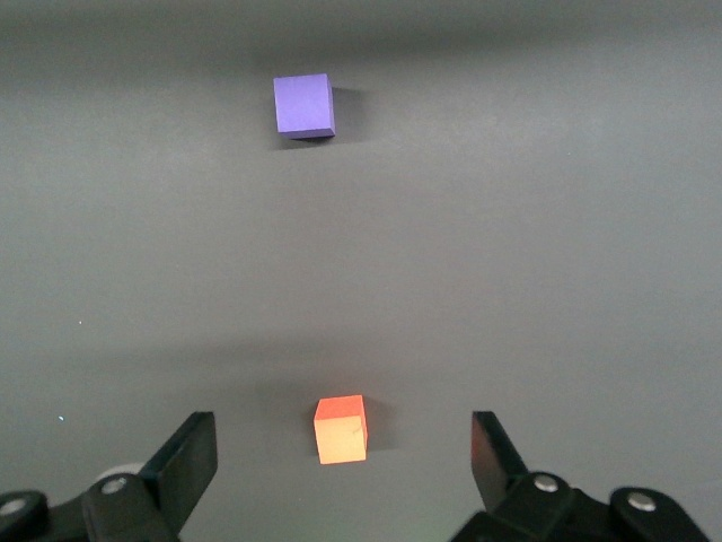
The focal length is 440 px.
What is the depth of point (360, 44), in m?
0.538
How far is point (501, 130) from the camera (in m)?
0.550
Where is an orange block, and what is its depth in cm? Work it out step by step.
Pixel: (340, 420)
Edge pixels: (337, 398), (344, 462)
Apparent span = sqrt((344 - 337)**2 + (462 - 398)**2) = 64 px
Actual span ~ 8.2 cm
Distance = focal length * actual span / apparent span = 440 * 8.2 / 64 = 56.4 cm
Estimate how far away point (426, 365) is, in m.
0.602
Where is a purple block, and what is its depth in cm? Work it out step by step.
Pixel: (305, 98)
Edge pixels: (277, 109), (332, 104)
Apparent span = sqrt((332 - 277)**2 + (109 - 104)**2) = 55 px
Actual span ~ 6.3 cm
Distance = focal length * actual span / apparent span = 440 * 6.3 / 55 = 50.4 cm
